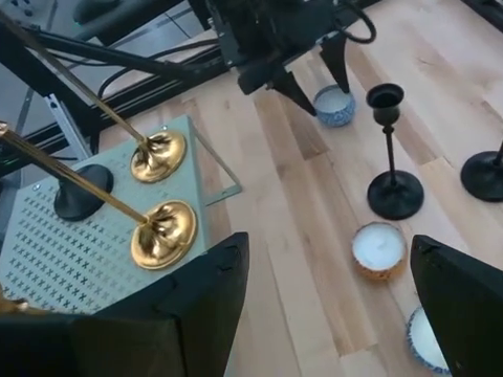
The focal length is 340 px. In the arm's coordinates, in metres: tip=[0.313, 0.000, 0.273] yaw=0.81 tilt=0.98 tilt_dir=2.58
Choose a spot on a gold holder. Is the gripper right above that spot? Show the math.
Gold holder: pixel (157, 157)
Going straight down, the gripper lands at: (390, 361)
Error right in the picture: about -0.198 m
Error up in the picture: about 0.176 m
Picture right, in the arm's axes = (cos(yaw), sin(yaw)) = (cos(0.81), sin(0.81)) = (0.689, 0.724)
Picture up, in the arm's axes = (-sin(yaw), cos(yaw)) = (-0.724, 0.689)
Move = error right * picture right + error up * picture up = -0.198 * (0.689, 0.724) + 0.176 * (-0.724, 0.689) = (-0.264, -0.022) m
Goal = tip + move = (0.313, 0.000) + (-0.264, -0.022) = (0.049, -0.022) m
Length of the move = sqrt((-0.264)^2 + (-0.022)^2) = 0.265 m
Lined up (within 0.02 m)? 0.265 >= 0.02, so no
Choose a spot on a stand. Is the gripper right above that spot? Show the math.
Stand: pixel (395, 194)
Going straight down, the gripper lands at: (390, 361)
Error right in the picture: about 0.033 m
Error up in the picture: about 0.180 m
Picture right, in the arm's axes = (cos(yaw), sin(yaw)) = (cos(0.81), sin(0.81)) = (0.689, 0.724)
Picture up, in the arm's axes = (-sin(yaw), cos(yaw)) = (-0.724, 0.689)
Move = error right * picture right + error up * picture up = 0.033 * (0.689, 0.724) + 0.180 * (-0.724, 0.689) = (-0.108, 0.148) m
Goal = tip + move = (0.313, 0.000) + (-0.108, 0.148) = (0.205, 0.148) m
Length of the move = sqrt((-0.108)^2 + 0.148^2) = 0.183 m
Lined up (within 0.02 m)? 0.183 >= 0.02, so no
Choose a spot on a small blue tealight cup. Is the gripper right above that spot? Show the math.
Small blue tealight cup: pixel (334, 104)
Going straight down, the gripper lands at: (390, 361)
Error right in the picture: about -0.028 m
Error up in the picture: about 0.332 m
Picture right, in the arm's axes = (cos(yaw), sin(yaw)) = (cos(0.81), sin(0.81)) = (0.689, 0.724)
Picture up, in the arm's axes = (-sin(yaw), cos(yaw)) = (-0.724, 0.689)
Move = error right * picture right + error up * picture up = -0.028 * (0.689, 0.724) + 0.332 * (-0.724, 0.689) = (-0.260, 0.208) m
Goal = tip + move = (0.313, 0.000) + (-0.260, 0.208) = (0.053, 0.208) m
Length of the move = sqrt((-0.260)^2 + 0.208^2) = 0.333 m
Lined up (within 0.02 m)? 0.333 >= 0.02, so no
